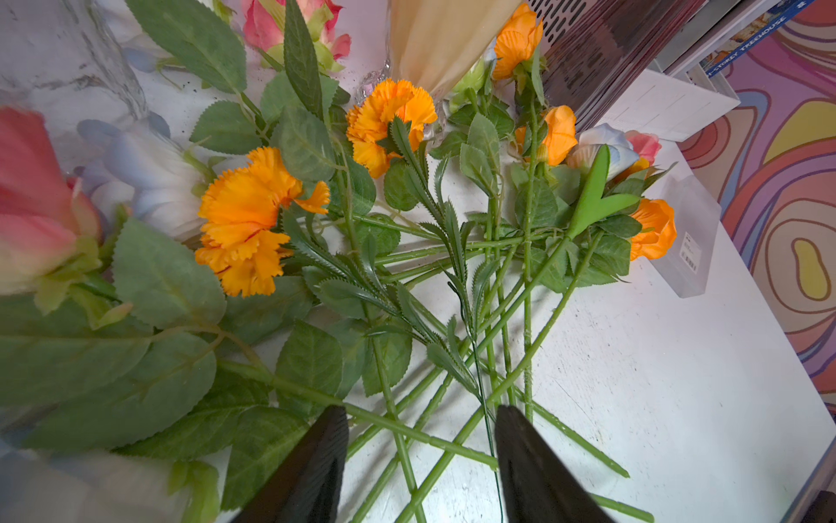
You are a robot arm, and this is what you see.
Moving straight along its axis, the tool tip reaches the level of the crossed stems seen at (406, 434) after 0.043m.
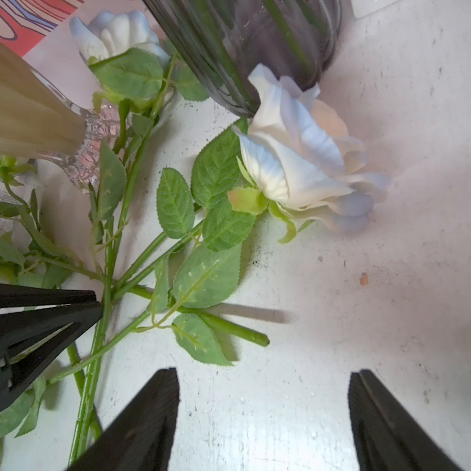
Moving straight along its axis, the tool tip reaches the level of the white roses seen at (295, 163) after 0.055m.
